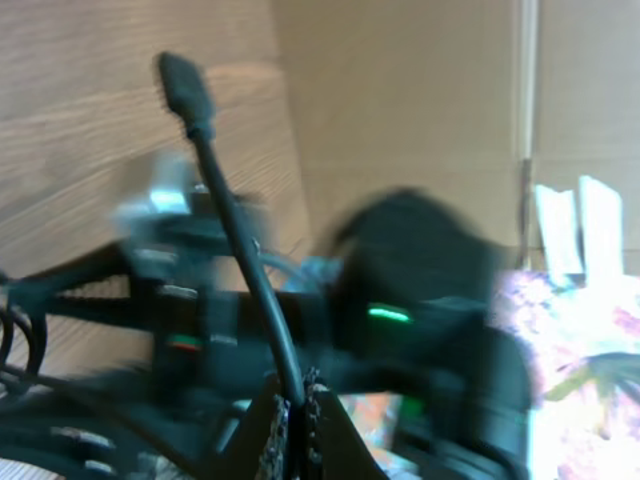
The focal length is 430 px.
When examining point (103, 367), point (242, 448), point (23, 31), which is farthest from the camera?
point (103, 367)

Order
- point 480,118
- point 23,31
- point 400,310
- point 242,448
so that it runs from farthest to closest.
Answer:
point 480,118 > point 23,31 > point 400,310 > point 242,448

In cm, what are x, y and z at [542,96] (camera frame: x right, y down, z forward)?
(35.7, -23.1, 70.9)

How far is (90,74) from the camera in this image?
1.531ft

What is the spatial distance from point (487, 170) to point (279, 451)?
807mm

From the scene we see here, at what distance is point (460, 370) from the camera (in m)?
0.22

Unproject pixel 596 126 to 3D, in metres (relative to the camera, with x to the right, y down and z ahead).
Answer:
(0.438, -0.181, 0.699)

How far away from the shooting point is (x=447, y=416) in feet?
0.70

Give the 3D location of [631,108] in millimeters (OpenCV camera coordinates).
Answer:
(473, -200, 672)

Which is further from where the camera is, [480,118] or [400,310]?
[480,118]

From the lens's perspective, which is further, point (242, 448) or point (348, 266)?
point (348, 266)

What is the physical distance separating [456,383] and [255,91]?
2.190 feet

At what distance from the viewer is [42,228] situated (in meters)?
0.42

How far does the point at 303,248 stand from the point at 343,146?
24.0cm

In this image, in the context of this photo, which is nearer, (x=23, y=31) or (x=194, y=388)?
(x=194, y=388)

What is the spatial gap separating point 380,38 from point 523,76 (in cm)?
24.6

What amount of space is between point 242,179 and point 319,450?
2.301 ft

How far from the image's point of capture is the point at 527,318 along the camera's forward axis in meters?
0.90

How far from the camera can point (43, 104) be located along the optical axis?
420 millimetres

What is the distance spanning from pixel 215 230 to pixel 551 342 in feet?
3.04

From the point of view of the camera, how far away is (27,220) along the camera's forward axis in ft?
1.35

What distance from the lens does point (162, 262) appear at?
16.3 centimetres

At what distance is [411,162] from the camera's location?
0.84m
